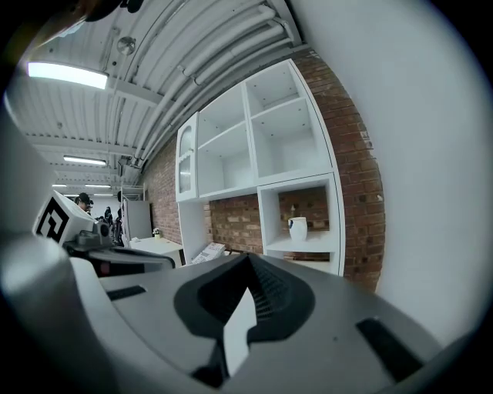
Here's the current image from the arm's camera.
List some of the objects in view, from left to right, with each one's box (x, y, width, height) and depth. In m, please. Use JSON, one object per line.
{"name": "white table", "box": [129, 237, 54, 31], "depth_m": 1.343}
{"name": "white shelf cabinet", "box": [176, 60, 169, 215], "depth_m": 0.638}
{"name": "white mug", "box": [288, 217, 19, 25], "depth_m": 0.436}

